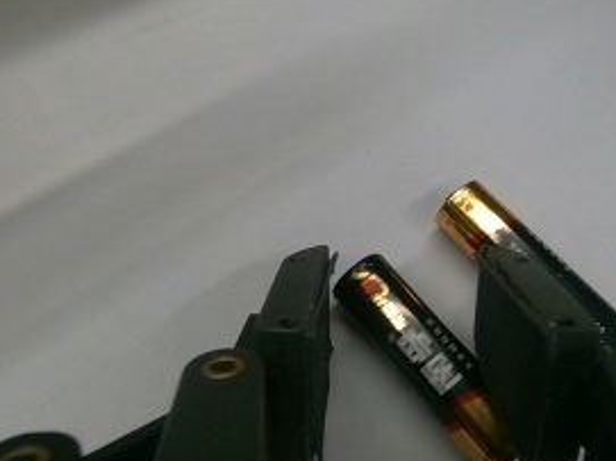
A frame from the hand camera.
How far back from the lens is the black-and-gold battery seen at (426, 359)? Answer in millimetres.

The depth is 102 millimetres.

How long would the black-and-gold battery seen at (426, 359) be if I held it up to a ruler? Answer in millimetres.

It comes to about 49 millimetres.

